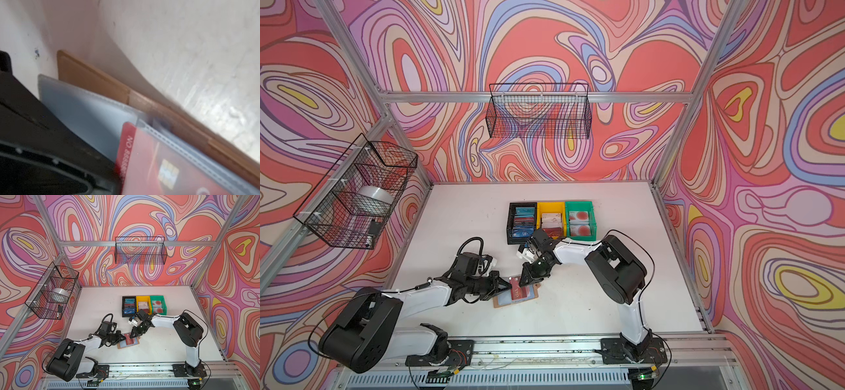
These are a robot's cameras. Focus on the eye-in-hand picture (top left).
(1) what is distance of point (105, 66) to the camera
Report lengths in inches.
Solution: 5.1 in.
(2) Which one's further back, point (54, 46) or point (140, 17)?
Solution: Point (54, 46).
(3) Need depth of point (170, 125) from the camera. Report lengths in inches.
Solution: 3.7 in.
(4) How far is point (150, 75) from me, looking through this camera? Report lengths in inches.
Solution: 4.0 in.
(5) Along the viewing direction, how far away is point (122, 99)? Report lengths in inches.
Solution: 4.7 in.
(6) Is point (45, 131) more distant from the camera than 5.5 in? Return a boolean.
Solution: False
